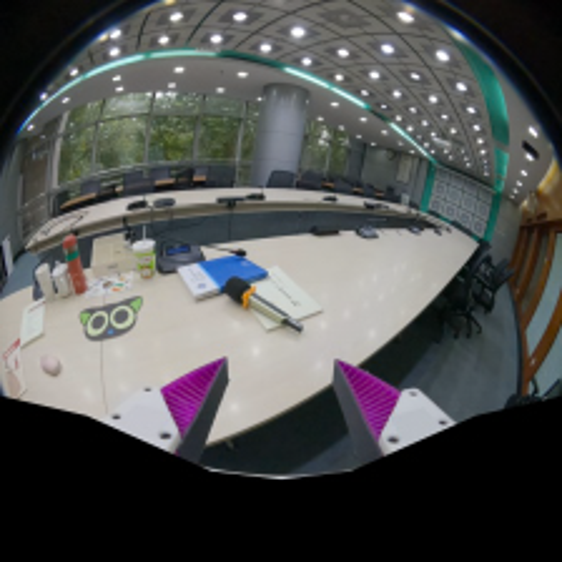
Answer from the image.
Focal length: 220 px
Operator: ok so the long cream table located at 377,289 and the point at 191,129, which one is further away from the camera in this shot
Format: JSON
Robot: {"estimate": "point at 191,129"}
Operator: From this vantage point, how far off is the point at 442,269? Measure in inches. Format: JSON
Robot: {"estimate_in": 52.2}
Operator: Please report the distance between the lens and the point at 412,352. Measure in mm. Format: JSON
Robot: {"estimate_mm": 1618}
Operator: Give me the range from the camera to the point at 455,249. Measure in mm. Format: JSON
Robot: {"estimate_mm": 2155}
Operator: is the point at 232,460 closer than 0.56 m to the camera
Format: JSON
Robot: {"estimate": false}
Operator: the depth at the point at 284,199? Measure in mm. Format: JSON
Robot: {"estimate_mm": 2333}
